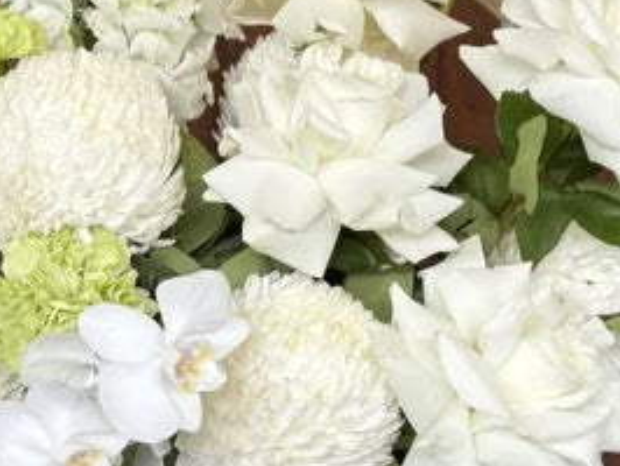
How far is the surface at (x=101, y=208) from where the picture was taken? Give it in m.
0.957m.
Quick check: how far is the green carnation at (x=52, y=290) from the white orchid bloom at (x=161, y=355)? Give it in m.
0.051m.
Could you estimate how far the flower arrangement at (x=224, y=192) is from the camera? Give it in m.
0.969m.
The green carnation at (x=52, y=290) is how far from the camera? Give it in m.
0.939m.
